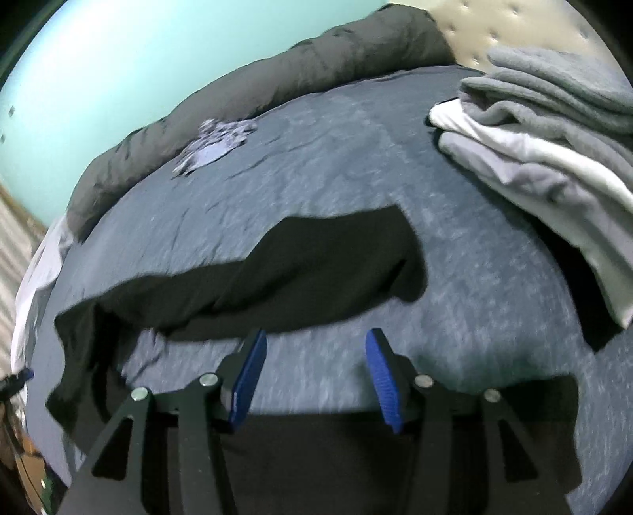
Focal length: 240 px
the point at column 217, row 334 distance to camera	25 centimetres
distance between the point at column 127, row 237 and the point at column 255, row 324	55 centimetres
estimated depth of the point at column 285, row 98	60 centimetres
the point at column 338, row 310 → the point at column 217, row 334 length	14 centimetres
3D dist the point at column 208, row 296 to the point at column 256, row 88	68 centimetres
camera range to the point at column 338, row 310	21 centimetres
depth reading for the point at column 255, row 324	23 centimetres
